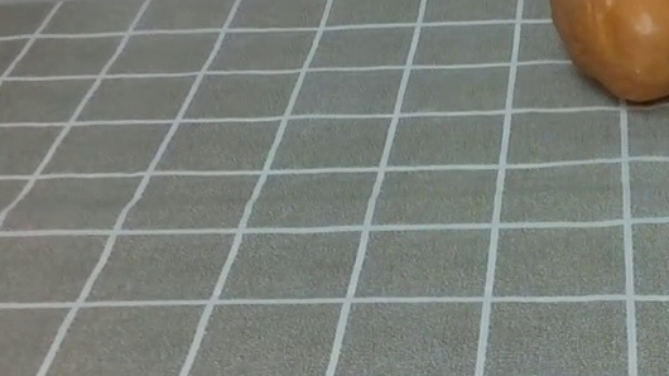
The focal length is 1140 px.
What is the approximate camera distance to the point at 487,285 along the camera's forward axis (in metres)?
0.365

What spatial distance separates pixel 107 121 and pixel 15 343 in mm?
135

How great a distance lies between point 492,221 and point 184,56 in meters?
0.194

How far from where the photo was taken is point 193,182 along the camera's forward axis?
17.35 inches

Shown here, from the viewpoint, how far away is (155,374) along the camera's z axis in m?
0.355

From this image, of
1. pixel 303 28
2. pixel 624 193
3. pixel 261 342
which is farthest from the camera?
pixel 303 28

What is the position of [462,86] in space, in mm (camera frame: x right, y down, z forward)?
(53, -42, 472)

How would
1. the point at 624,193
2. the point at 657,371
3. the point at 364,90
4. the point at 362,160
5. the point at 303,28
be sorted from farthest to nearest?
the point at 303,28 > the point at 364,90 > the point at 362,160 > the point at 624,193 > the point at 657,371

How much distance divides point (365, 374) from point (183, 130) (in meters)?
0.170

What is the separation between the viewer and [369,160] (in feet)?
1.434

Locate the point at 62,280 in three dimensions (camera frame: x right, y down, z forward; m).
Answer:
(-0.091, 0.032, 0.401)

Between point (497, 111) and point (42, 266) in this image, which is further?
point (497, 111)

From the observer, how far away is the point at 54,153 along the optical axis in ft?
1.548

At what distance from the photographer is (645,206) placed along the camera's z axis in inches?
15.26

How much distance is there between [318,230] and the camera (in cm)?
40.5

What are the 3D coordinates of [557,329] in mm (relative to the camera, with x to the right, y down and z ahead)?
(68, 44, 343)

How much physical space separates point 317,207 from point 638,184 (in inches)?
4.56

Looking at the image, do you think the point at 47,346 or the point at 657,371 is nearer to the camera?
the point at 657,371

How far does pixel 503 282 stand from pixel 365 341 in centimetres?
5.0

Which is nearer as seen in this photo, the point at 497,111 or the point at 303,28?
the point at 497,111

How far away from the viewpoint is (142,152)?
0.465 meters

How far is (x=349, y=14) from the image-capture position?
0.541m

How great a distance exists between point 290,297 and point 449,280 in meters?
0.052
